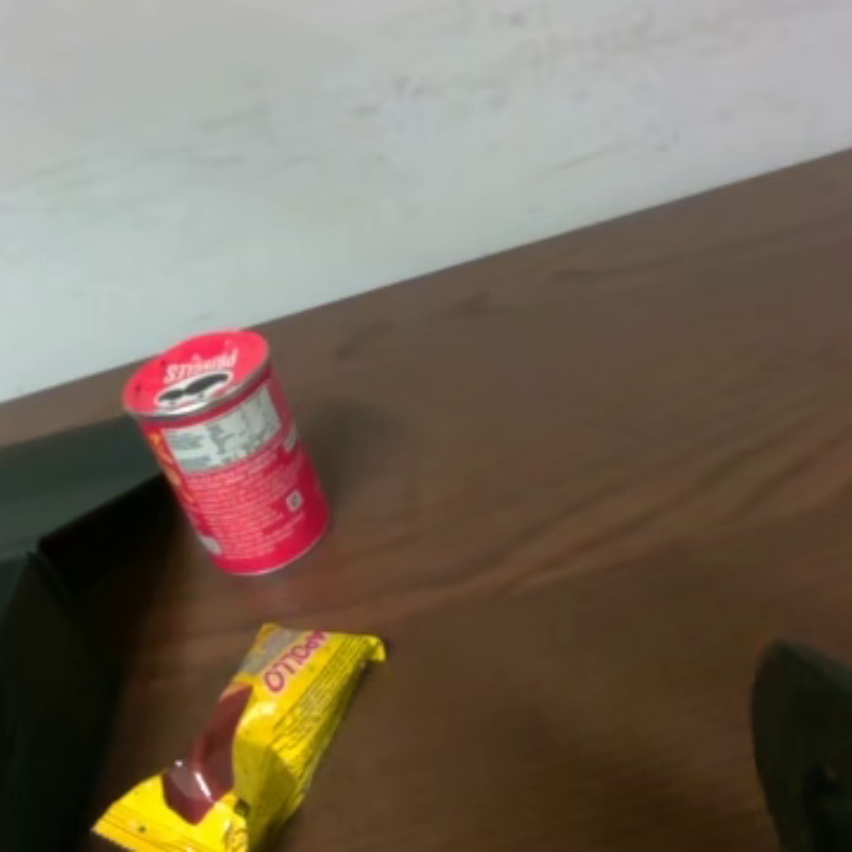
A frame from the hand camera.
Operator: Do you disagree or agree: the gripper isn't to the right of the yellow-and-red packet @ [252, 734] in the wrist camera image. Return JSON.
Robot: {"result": "disagree"}
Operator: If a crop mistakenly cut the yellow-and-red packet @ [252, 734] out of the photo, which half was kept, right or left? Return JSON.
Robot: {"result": "right"}
